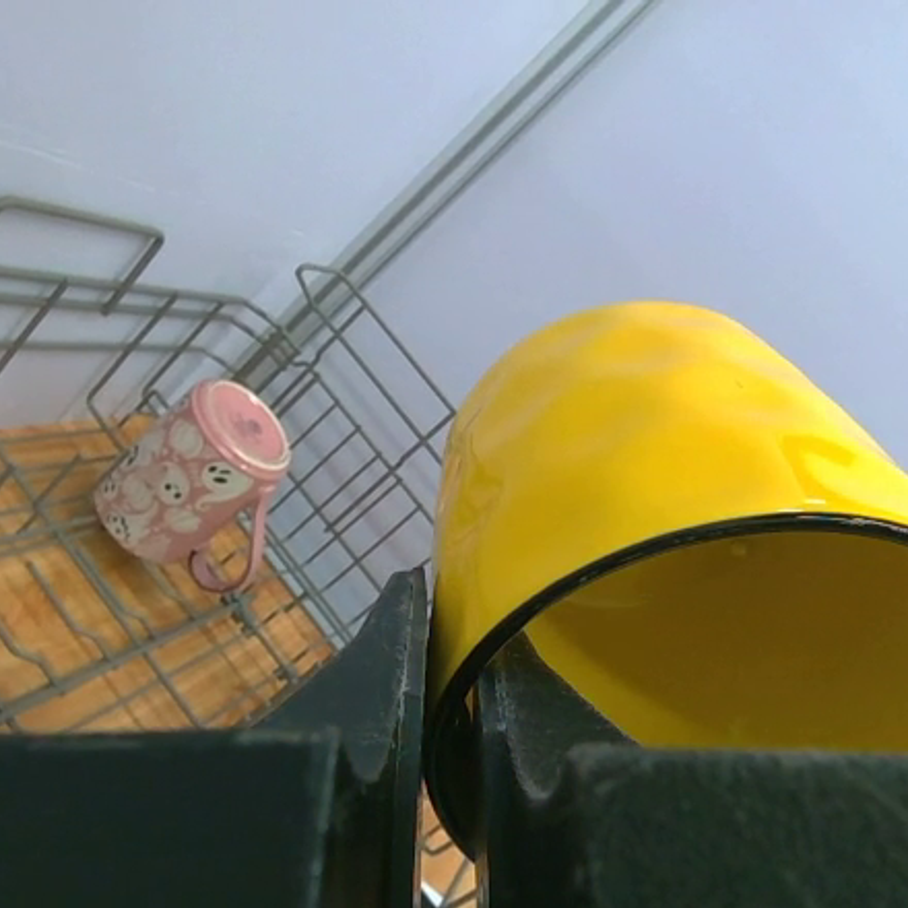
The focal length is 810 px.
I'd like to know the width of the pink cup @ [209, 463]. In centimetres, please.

Around 9.9 cm.

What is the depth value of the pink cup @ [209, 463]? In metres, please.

Around 0.530 m.

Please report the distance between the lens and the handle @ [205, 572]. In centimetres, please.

Around 60.3 cm.

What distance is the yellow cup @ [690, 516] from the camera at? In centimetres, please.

Around 10.3 cm.

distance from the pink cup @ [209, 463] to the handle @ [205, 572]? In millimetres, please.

Around 110 mm.

